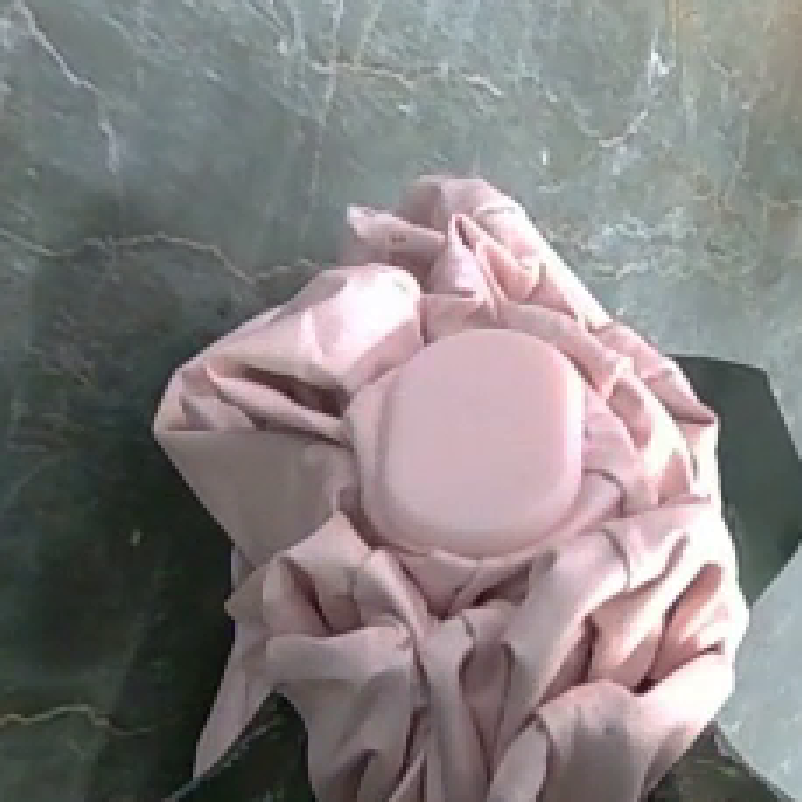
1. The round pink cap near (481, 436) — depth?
Close to 10.3 centimetres.
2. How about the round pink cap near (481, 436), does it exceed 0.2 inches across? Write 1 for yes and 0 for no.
1
